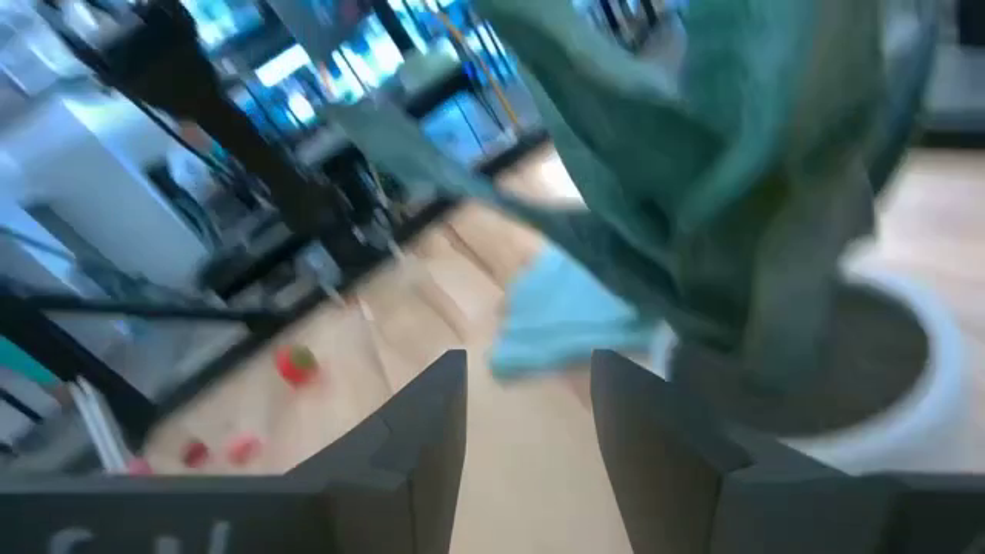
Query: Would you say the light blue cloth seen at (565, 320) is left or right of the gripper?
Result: right
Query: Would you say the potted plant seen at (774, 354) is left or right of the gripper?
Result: right
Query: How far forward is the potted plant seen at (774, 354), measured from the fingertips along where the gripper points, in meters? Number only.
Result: 0.036
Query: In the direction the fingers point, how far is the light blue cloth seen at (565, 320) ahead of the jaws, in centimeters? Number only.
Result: 23.7
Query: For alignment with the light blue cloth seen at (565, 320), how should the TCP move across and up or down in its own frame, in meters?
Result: right: 0.046, then down: 0.102
